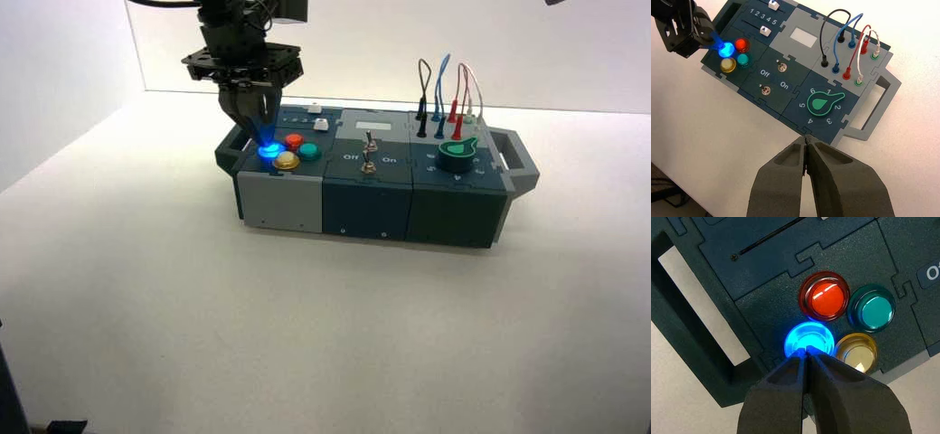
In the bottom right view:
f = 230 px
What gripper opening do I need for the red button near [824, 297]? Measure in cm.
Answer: Maybe 3.2 cm.
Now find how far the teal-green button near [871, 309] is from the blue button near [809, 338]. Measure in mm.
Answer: My estimate is 43 mm.
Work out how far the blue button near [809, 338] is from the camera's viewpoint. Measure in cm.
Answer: I'd say 14.6 cm.
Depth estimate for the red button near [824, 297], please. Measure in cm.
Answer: 14.0 cm or so.
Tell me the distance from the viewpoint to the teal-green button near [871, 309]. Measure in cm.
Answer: Its depth is about 14.6 cm.
